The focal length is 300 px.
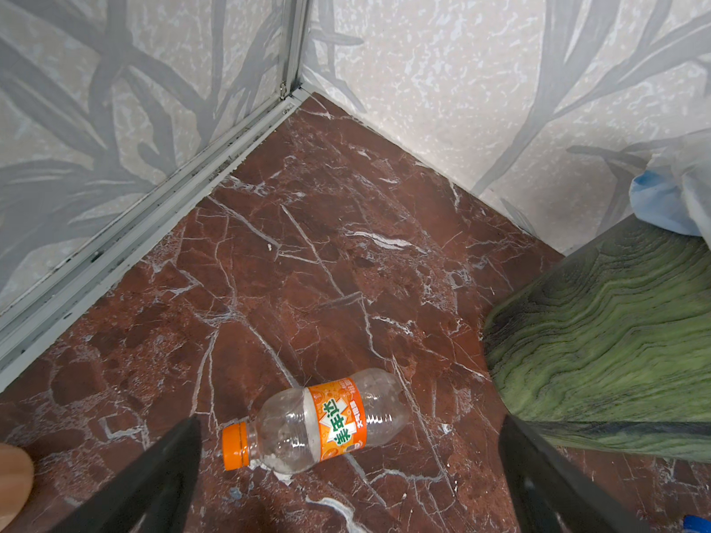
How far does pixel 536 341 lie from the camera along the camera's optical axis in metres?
0.323

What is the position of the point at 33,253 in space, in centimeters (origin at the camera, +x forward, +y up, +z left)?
(29.1, 1.2, 32.2)

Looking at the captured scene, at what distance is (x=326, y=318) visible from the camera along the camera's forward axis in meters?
0.347

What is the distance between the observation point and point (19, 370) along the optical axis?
0.790 feet

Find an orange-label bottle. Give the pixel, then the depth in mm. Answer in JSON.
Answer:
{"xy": [316, 427], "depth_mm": 243}

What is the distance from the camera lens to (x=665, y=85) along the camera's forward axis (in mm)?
367

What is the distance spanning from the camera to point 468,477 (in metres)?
0.322

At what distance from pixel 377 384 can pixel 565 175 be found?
17.34 inches

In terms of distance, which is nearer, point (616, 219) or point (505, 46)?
point (505, 46)

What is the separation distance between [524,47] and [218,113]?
1.408ft

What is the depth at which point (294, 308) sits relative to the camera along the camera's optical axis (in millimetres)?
339

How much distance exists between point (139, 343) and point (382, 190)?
0.356 m

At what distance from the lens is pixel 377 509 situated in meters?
0.283

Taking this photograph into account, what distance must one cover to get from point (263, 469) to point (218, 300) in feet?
0.520

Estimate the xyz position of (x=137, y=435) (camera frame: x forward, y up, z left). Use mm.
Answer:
(248, -133, 183)

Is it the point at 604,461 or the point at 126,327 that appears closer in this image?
the point at 126,327

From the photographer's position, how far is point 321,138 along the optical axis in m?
0.470

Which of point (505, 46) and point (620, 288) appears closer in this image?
point (620, 288)
